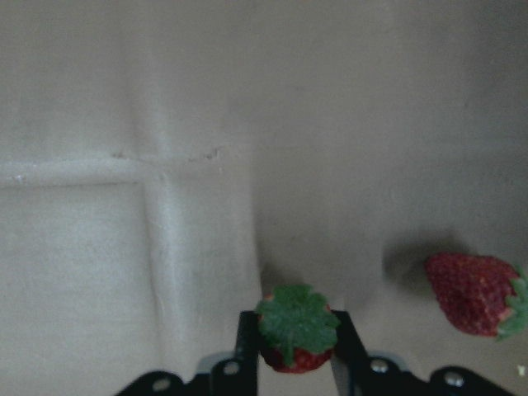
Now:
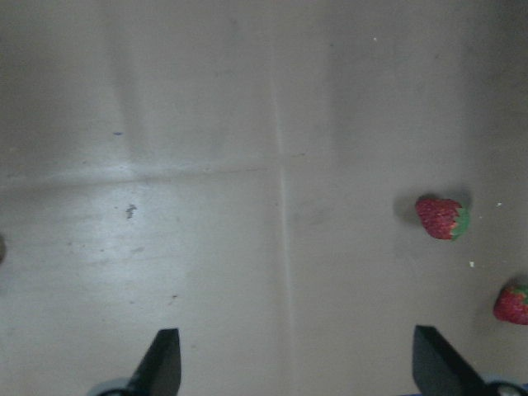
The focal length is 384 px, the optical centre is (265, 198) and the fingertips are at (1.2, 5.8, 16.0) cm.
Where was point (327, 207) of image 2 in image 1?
[259, 260]
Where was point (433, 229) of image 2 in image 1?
[463, 316]
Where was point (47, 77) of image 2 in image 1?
out of view
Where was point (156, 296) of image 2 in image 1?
out of view
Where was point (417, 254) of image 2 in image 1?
[425, 350]
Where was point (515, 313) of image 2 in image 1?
out of view
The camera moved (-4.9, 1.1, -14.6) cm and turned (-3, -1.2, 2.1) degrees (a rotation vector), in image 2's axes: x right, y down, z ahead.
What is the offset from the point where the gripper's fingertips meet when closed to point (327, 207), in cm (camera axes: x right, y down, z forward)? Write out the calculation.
Match in image 1: (259, 260)
Lens distortion: small
With the camera's turn undone = (259, 260) rotated by (3, 1.2, -2.1) degrees = (269, 240)
Parallax in x = 269 − 327 = -58 px
Pixels from centre = 269 − 265 = 4 px
Depth = (focal length × move right − pixels from centre × move ahead) ÷ parallax = (384 × (-4.9) − 4 × (-14.6)) ÷ (-58) = (-1881.6 − (-58.4)) ÷ (-58) = -1823.2 ÷ (-58) = 31.4 cm
Right of the camera = (x − centre x) × depth ÷ focal length = (327 − 265) × 31.4 ÷ 384 = 5.1 cm
Down from the camera = (y − centre y) × depth ÷ focal length = (207 − 198) × 31.4 ÷ 384 = 0.7 cm
Offset = (right, down, depth) − fingertips = (5.1, 0.7, 31.4) − (1.2, 5.8, 16.0) = (3.9, -5.1, 15.4) cm
Would the fingertips close on that exact spot? no
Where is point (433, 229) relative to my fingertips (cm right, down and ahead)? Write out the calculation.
Match in image 1: (463, 316)
Lens distortion: small
With the camera's turn undone = (463, 316) rotated by (3, 1.2, -2.1) degrees = (474, 288)
Parallax in y = 288 − 229 = 59 px
Pixels from centre = 288 − 198 = 90 px
Depth = (focal length × move down − pixels from centre × move ahead) ÷ parallax = (384 × 1.1 − 90 × (-14.6)) ÷ 59 = (422.4 − (-1314)) ÷ 59 = 1736.4 ÷ 59 = 29.4 cm
Right of the camera = (x − centre x) × depth ÷ focal length = (433 − 265) × 29.4 ÷ 384 = 12.9 cm
Down from the camera = (y − centre y) × depth ÷ focal length = (229 − 198) × 29.4 ÷ 384 = 2.4 cm
Offset = (right, down, depth) − fingertips = (12.9, 2.4, 29.4) − (1.2, 5.8, 16.0) = (11.7, -3.4, 13.4) cm
Would the fingertips close on that exact spot? no
